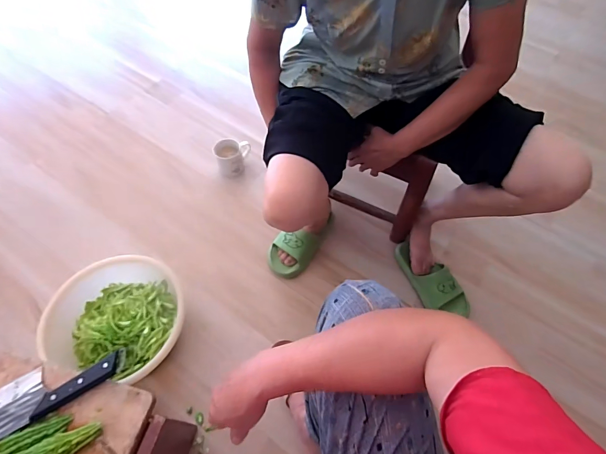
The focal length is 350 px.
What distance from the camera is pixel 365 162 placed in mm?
817

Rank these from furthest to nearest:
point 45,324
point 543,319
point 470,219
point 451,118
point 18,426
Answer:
point 470,219
point 543,319
point 45,324
point 451,118
point 18,426

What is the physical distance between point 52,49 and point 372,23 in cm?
146.1

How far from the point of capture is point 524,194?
64.9 cm

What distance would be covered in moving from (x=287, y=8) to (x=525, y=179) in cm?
52.9

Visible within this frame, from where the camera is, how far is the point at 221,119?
1.224m

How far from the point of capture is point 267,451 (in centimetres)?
73.2

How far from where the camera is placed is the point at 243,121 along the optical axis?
122.3 centimetres

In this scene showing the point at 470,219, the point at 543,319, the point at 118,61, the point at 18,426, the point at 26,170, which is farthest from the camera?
the point at 118,61

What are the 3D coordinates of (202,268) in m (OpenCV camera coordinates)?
(-0.255, 0.105, 0.917)

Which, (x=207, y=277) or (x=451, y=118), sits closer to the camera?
(x=451, y=118)

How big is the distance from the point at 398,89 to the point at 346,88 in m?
0.102

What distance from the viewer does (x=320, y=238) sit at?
0.981 m

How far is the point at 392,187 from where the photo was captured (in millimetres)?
1119

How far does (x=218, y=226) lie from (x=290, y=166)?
45.0 cm

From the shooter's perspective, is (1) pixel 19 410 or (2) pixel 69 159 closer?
(1) pixel 19 410

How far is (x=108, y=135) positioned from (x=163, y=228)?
1.429ft

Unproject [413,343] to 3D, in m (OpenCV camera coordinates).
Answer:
(0.111, 0.116, 0.349)

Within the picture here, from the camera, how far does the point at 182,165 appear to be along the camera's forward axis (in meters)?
1.111

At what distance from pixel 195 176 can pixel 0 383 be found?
0.662m

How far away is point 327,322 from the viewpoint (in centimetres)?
46.4

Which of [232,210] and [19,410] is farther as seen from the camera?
[232,210]

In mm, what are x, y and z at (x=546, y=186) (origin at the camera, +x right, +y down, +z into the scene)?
(433, -71, 610)
